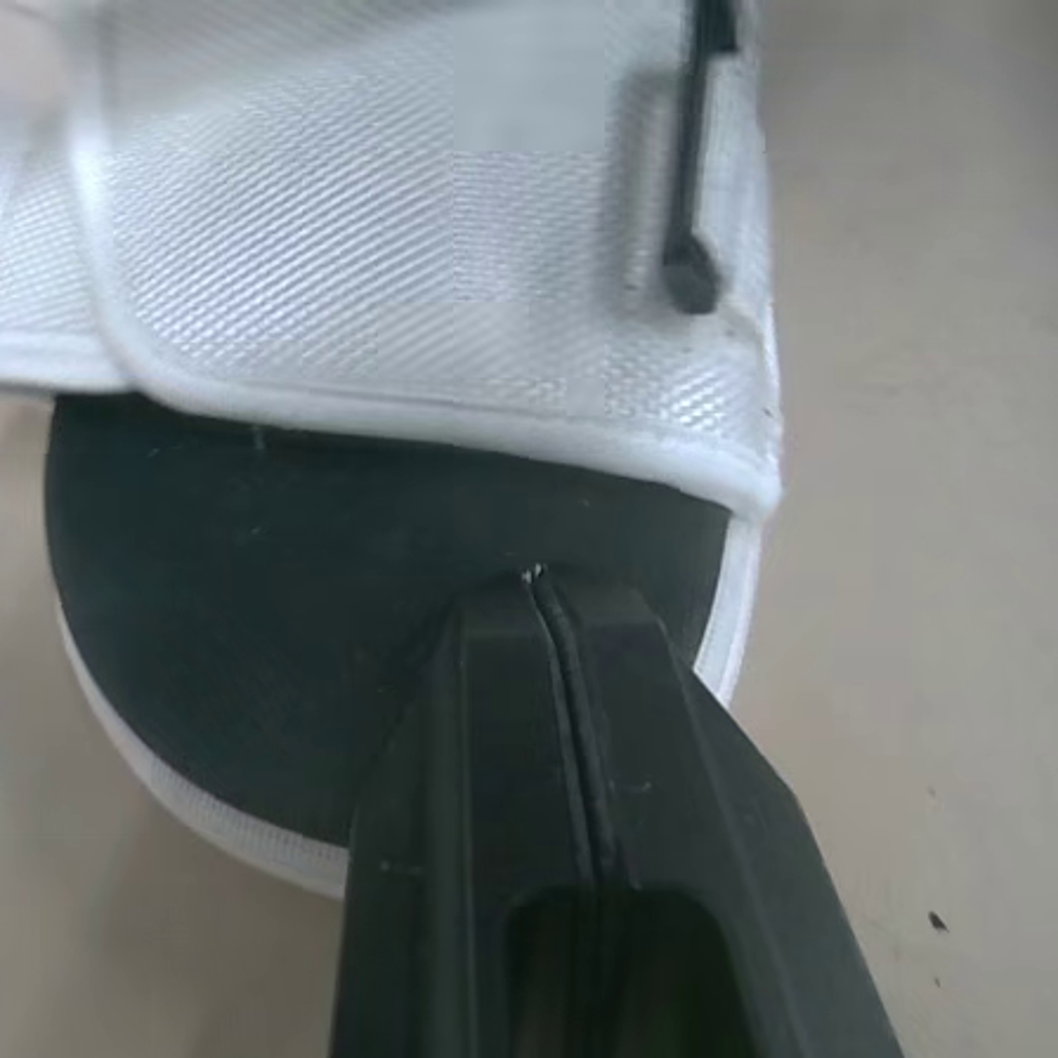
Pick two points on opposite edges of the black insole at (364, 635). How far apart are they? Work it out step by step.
Actual size ≈ 4.2 cm
Opposite edges: (331, 843), (395, 441)
Size in pixels = √((395 − 331)² + (843 − 441)²) = 407 px
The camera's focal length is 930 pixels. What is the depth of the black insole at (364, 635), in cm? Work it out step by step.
Distance from the camera = focal length × actual size / size in pixels = 930 × 4.2 / 407 = 9.6 cm
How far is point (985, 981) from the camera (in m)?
0.092
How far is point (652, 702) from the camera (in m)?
0.066
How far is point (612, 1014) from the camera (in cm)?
6.0
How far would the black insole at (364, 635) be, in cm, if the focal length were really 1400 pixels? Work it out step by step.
Distance from the camera = focal length × actual size / size in pixels = 1400 × 4.2 / 407 = 14.4 cm
